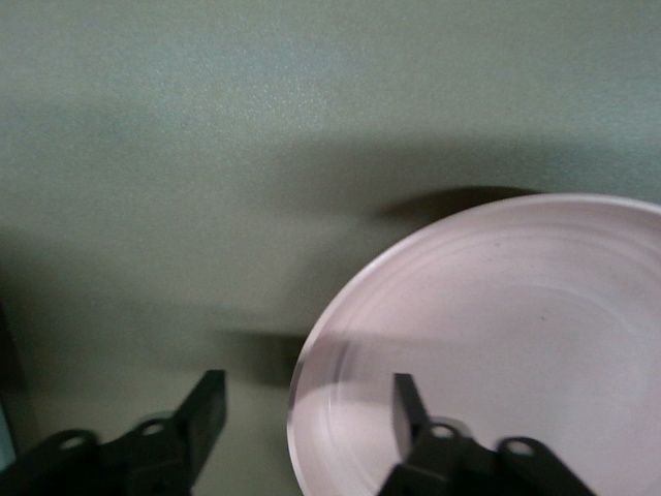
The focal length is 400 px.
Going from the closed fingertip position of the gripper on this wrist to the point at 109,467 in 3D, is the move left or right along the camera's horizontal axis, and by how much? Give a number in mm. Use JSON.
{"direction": "left", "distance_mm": 48}

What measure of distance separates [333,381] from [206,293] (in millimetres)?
68

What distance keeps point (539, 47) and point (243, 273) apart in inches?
5.54

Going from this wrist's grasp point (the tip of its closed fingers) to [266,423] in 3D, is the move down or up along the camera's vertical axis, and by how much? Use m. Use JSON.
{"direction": "down", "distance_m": 0.019}

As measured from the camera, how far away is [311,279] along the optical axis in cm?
16.9

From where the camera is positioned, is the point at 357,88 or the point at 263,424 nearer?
the point at 357,88

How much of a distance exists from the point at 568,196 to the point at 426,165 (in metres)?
0.051

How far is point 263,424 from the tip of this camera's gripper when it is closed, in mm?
39

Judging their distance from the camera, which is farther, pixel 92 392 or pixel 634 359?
pixel 92 392

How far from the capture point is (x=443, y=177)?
0.504ft

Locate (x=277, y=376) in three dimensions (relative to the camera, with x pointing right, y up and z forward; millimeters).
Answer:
(-26, -57, 183)

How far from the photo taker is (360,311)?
16.5 cm

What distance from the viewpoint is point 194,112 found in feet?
0.507

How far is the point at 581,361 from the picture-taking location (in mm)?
166

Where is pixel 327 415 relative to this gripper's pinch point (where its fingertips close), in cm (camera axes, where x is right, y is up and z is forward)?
(0.8, -1.1, 1.4)

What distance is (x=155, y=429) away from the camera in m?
0.111

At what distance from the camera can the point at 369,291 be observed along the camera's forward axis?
0.162 meters

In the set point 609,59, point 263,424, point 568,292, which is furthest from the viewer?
point 263,424

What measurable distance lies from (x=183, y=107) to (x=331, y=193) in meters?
0.066

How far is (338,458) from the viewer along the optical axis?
181 mm

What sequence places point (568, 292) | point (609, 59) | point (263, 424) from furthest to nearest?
point (263, 424)
point (568, 292)
point (609, 59)

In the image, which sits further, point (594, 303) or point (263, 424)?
point (263, 424)

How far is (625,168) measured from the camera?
0.483 feet

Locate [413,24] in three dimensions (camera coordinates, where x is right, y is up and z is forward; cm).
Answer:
(2.8, 8.1, 14.1)

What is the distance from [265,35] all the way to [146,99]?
0.174ft

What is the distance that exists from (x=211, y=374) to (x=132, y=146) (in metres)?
0.096

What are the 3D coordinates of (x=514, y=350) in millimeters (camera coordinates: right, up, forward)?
(76, -41, 168)
